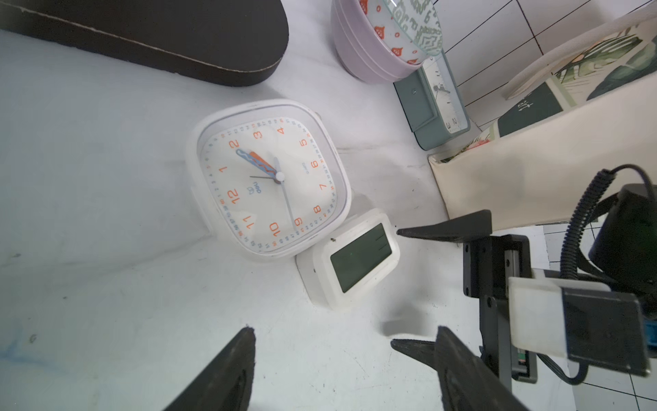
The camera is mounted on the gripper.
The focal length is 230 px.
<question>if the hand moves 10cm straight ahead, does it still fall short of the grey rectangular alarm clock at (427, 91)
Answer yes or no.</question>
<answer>Yes.</answer>
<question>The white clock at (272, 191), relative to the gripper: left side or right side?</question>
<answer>Left.</answer>
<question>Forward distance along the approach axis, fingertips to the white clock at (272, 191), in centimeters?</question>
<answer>7.1cm.</answer>
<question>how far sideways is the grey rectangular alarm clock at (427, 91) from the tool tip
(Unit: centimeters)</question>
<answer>Right by 11.3cm.</answer>
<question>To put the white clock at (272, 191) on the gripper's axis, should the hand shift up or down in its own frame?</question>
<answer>Up.</answer>
